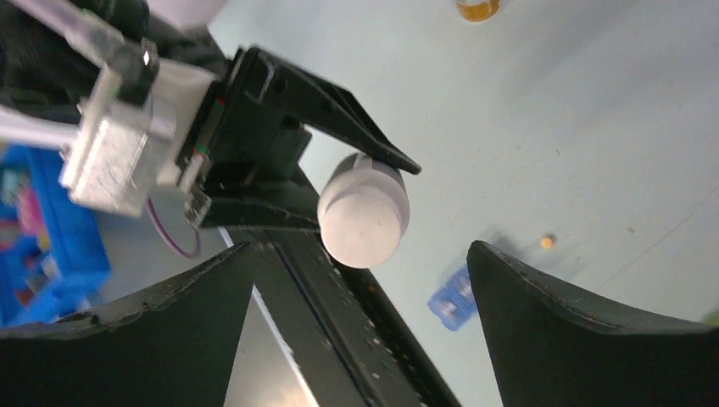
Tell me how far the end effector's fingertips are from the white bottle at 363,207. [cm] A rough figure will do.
3
